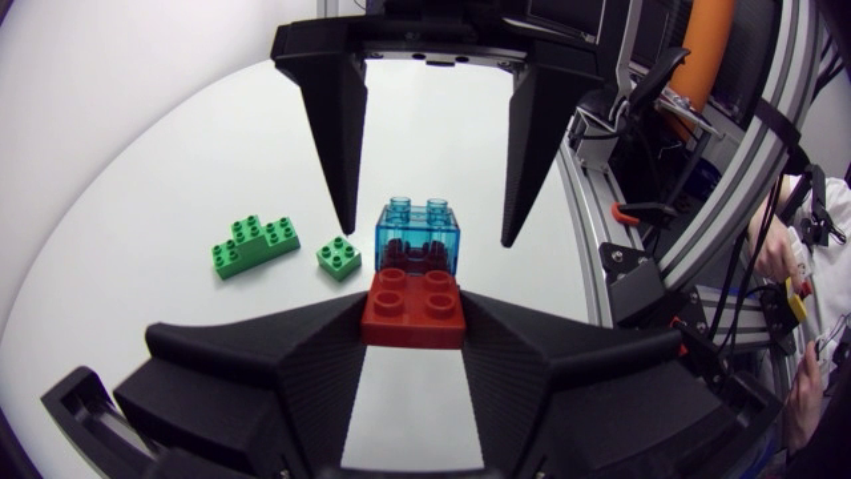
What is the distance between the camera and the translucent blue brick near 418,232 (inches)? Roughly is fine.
4 inches
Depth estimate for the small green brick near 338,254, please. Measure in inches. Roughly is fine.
11 inches
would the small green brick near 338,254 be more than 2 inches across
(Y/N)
N
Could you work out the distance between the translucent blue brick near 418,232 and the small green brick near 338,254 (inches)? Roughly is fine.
7 inches
